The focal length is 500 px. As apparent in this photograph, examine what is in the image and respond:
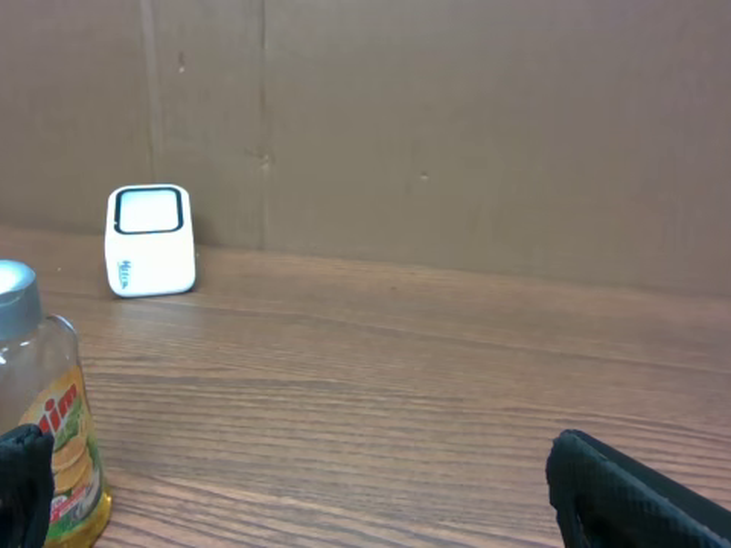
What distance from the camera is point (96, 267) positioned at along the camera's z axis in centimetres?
55.7

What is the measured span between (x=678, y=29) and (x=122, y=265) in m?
0.602

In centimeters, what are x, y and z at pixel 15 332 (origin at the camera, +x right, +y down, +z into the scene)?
(-14.9, 2.5, 19.4)

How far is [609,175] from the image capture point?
22.81 inches

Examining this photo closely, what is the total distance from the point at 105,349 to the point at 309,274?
9.70 inches

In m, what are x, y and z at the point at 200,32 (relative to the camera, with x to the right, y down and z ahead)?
(-0.187, -0.274, 0.540)

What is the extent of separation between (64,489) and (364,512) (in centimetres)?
16.8

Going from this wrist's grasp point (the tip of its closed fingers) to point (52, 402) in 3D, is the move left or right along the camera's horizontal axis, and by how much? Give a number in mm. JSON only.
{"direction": "left", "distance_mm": 133}

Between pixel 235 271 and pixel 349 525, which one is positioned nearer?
pixel 349 525

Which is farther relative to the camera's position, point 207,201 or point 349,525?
point 207,201

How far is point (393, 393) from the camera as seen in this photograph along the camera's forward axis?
1.328ft

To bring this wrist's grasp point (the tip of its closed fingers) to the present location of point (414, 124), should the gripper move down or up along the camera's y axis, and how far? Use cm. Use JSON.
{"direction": "up", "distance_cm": 20.5}

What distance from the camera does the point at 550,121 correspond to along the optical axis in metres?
0.559

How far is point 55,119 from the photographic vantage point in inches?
23.37

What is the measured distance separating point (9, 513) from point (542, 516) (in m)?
0.309

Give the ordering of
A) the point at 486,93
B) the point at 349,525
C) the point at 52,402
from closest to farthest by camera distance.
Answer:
the point at 52,402 < the point at 349,525 < the point at 486,93

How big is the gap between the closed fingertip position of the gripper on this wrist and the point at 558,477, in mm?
46

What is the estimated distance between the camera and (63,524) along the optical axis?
0.767 feet

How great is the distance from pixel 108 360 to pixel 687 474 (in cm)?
44.5

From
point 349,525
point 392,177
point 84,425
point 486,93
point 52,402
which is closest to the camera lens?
point 52,402

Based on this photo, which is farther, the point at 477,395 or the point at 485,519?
the point at 477,395

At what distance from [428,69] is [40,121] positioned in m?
0.493

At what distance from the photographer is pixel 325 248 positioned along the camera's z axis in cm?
64.1

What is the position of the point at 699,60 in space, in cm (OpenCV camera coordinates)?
(33.1, -21.4, 52.7)

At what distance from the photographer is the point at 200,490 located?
29.8 cm

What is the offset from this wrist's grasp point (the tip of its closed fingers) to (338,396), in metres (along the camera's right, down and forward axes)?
(-0.011, 0.063, 0.299)

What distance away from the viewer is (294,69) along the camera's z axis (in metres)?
0.551
